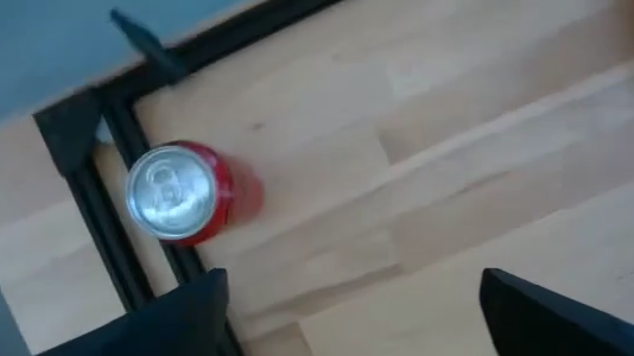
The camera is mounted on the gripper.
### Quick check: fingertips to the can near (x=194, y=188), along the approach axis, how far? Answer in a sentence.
The approach depth from the fingertips to the can near (x=194, y=188) is about 0.12 m.

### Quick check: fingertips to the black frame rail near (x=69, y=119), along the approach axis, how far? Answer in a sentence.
The approach depth from the fingertips to the black frame rail near (x=69, y=119) is about 0.24 m.

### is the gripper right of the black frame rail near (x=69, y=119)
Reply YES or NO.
YES.

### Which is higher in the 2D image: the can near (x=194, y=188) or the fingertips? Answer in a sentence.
In the 2D image, the can near (x=194, y=188) appears higher than the fingertips.

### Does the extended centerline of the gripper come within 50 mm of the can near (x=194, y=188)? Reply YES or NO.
NO.

